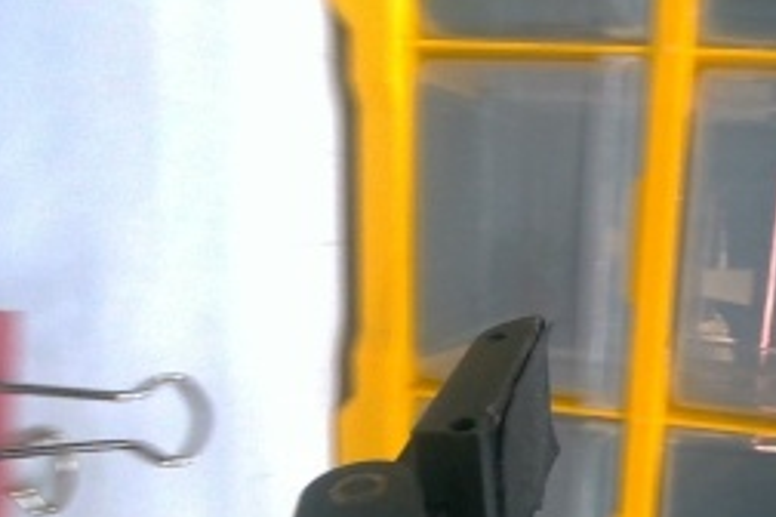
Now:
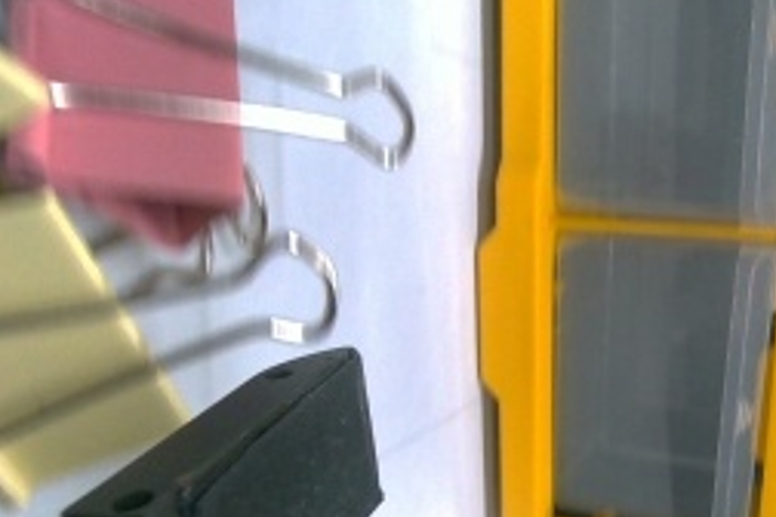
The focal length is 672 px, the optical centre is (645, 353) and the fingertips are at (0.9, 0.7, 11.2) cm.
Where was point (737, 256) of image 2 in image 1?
[583, 434]
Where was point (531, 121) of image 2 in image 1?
[387, 300]
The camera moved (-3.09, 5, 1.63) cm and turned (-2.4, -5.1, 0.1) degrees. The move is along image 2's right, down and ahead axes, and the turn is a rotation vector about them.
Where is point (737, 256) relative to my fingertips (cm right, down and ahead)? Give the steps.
Same point in image 1: (583, 434)
Lens distortion: small
Without the rotation = (583, 434) rotated by (2.4, 5.1, -0.1) degrees = (643, 405)
Shift in y = 405 - 256 = 149 px
Pixels from centre = 405 - 353 = 52 px
Depth = (focal length * move down - pixels from centre * move ahead) / shift = (672 * 5 - 52 * 1.63) / 149 = (3360 - 84.76) / 149 = 3275.24 / 149 = 22.0 cm
Right of the camera = (x - centre x) * depth / focal length = (737 - 645) * 22.0 / 672 = 3.0 cm
Down from the camera = (y - centre y) * depth / focal length = (256 - 353) * 22.0 / 672 = -3.2 cm
Offset = (right, down, depth) - fingertips = (3.0, -3.2, 22.0) - (0.9, 0.7, 11.2) = (2.1, -3.9, 10.8) cm
Between the fingers? no
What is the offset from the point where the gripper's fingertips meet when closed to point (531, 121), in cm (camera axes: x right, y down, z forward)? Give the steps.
Same point in image 1: (387, 300)
Lens distortion: small
Without the rotation = (387, 300) rotated by (2.4, 5.1, -0.1) degrees = (453, 274)
Shift in y = 274 - 121 = 153 px
Pixels from centre = 274 - 353 = -79 px
Depth = (focal length * move down - pixels from centre * move ahead) / shift = (672 * 5 - (-79) * 1.63) / 153 = (3360 - (-128.77)) / 153 = 3488.77 / 153 = 22.8 cm
Right of the camera = (x - centre x) * depth / focal length = (531 - 645) * 22.8 / 672 = -3.9 cm
Down from the camera = (y - centre y) * depth / focal length = (121 - 353) * 22.8 / 672 = -7.9 cm
Offset = (right, down, depth) - fingertips = (-3.9, -7.9, 22.8) - (0.9, 0.7, 11.2) = (-4.8, -8.6, 11.6) cm
Between the fingers? no
